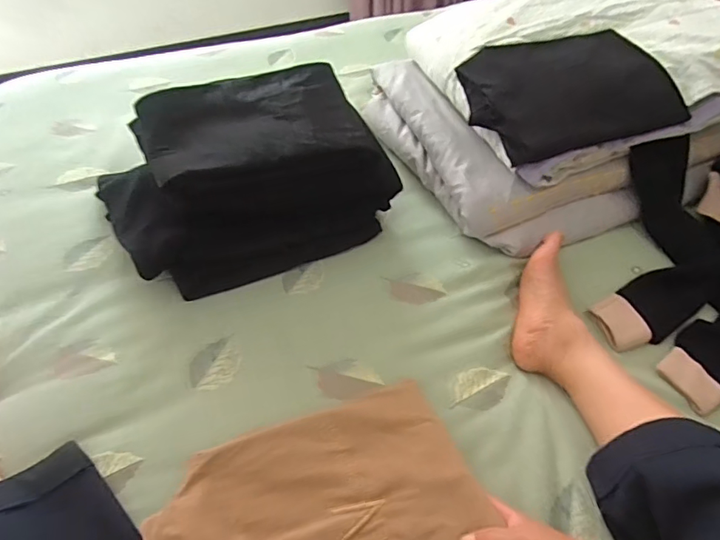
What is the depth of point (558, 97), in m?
0.77
